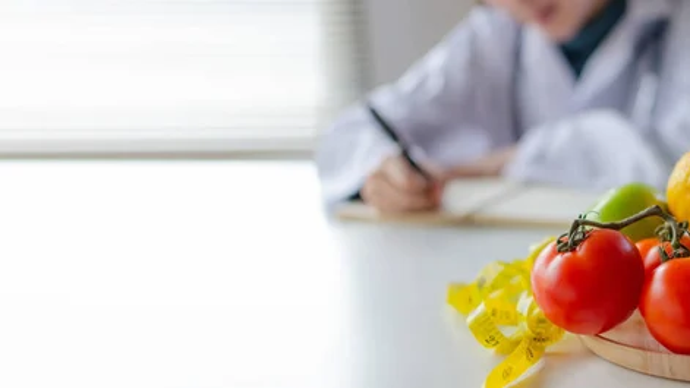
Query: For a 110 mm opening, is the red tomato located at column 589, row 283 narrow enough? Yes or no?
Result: yes
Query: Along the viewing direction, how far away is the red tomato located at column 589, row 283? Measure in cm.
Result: 105.2 cm
